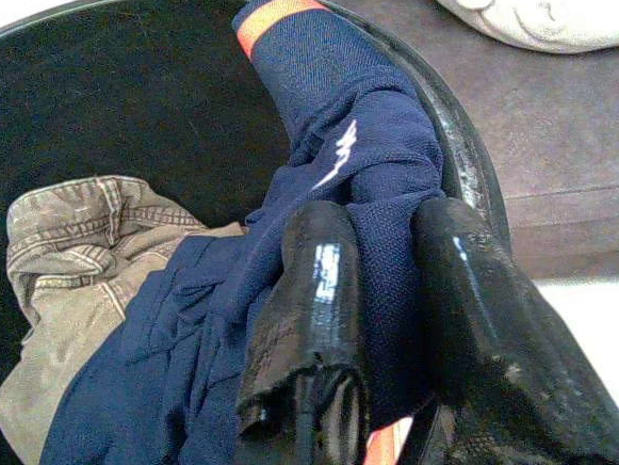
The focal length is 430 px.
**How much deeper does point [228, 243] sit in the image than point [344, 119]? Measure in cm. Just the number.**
11.3

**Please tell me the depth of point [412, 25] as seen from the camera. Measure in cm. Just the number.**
59.9

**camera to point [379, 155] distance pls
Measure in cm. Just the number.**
11.2

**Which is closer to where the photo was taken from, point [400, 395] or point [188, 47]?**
point [400, 395]

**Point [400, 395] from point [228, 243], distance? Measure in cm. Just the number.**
20.3

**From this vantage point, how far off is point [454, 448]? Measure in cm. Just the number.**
6.3

